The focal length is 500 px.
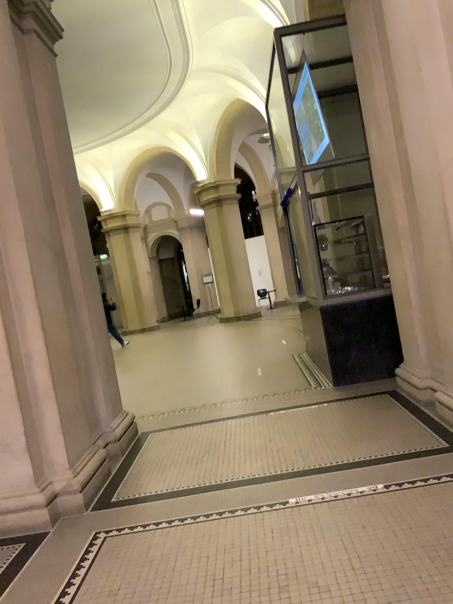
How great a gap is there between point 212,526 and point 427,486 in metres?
1.29

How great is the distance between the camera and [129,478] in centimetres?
394

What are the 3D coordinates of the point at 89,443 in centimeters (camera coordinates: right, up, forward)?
(-112, -122, 416)

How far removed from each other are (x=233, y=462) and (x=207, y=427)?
1.05 metres

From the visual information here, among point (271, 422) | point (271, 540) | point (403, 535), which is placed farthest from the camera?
point (271, 422)

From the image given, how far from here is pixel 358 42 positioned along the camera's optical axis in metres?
4.46

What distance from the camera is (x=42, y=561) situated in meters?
2.90

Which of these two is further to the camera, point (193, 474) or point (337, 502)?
point (193, 474)

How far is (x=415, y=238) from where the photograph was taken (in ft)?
14.4

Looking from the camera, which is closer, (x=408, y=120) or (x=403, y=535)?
(x=403, y=535)

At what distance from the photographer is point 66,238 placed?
14.8ft

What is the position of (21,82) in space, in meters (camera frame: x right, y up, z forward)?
(-1.59, 1.66, 3.91)

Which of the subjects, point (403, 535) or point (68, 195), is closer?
point (403, 535)

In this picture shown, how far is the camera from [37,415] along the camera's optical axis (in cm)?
354

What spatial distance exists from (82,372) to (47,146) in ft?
6.66

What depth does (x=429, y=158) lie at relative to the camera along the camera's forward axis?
3.51 meters

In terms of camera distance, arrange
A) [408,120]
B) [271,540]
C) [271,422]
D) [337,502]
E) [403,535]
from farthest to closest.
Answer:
[271,422] → [408,120] → [337,502] → [271,540] → [403,535]

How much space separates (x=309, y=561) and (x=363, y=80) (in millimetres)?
4012

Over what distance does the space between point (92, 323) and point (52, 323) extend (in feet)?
3.35

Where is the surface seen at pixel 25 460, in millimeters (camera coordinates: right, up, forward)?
(-1392, -1149, 3510)

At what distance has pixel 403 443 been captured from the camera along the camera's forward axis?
12.0 ft

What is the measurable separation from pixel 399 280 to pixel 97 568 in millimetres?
3497

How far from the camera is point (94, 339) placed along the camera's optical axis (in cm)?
474
